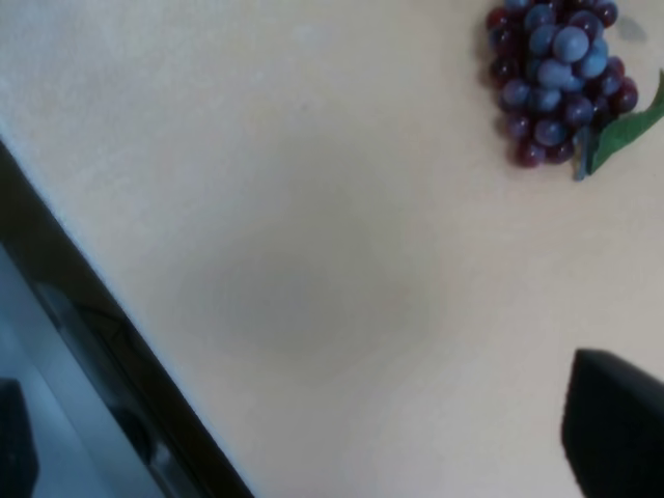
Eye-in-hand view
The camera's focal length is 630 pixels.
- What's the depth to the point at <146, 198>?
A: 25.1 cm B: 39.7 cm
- B
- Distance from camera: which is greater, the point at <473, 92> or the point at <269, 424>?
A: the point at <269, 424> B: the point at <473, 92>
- B
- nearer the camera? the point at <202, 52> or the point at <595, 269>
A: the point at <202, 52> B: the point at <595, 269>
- B
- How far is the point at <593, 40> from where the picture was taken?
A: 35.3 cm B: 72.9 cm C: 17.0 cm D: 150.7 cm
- A
